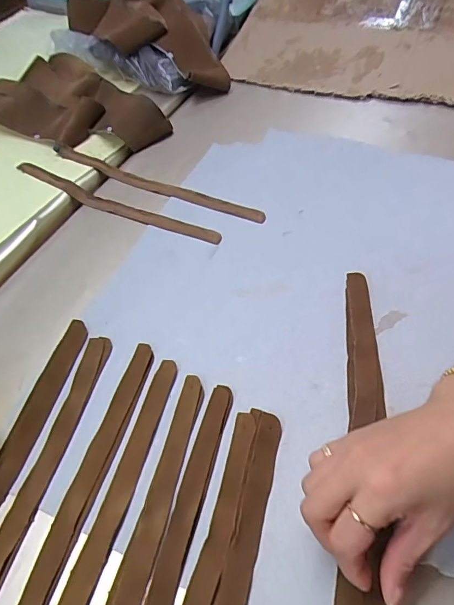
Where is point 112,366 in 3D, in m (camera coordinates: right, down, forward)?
(-0.107, 0.059, 0.407)

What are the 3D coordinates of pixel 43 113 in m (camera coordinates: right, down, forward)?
(-0.265, -0.273, 0.632)

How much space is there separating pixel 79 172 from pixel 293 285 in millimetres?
341

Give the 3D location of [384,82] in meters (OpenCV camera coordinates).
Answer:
(0.230, -0.320, 0.635)

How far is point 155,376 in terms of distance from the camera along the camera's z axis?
39.7 centimetres

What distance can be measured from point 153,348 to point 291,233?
0.660 ft

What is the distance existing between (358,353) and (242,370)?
0.341ft

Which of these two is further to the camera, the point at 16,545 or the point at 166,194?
the point at 166,194

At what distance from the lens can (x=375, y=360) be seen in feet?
1.216

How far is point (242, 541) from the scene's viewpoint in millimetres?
309

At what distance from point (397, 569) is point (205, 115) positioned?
60.8 centimetres

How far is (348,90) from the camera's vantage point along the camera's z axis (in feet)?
2.102

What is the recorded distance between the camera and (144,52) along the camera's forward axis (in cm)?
67.0

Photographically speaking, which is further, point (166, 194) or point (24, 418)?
point (166, 194)

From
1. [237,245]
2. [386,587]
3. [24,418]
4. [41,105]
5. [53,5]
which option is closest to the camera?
[386,587]

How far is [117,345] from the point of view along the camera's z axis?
42.1 centimetres

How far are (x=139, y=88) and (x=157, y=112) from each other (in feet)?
0.487

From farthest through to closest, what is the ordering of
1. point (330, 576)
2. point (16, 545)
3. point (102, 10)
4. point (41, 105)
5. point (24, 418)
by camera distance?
point (102, 10), point (41, 105), point (24, 418), point (16, 545), point (330, 576)

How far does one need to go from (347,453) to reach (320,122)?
19.06 inches

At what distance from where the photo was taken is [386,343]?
397mm

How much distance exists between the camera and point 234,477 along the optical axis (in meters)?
0.335

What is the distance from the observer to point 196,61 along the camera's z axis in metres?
0.732
